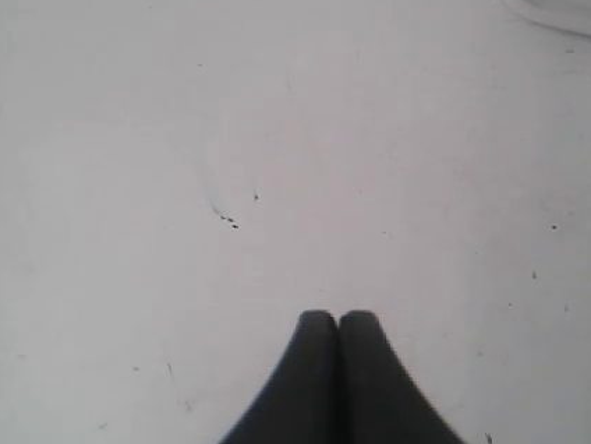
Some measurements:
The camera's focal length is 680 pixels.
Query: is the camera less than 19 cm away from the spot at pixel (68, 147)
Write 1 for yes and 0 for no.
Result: 0
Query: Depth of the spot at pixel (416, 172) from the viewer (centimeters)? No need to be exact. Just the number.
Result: 32
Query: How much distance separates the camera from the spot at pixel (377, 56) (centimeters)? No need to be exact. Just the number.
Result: 33
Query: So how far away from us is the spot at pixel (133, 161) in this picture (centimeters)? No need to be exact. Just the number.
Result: 32
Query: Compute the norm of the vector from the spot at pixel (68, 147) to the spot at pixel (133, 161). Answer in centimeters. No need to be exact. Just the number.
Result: 3
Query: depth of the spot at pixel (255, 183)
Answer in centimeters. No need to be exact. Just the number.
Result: 32
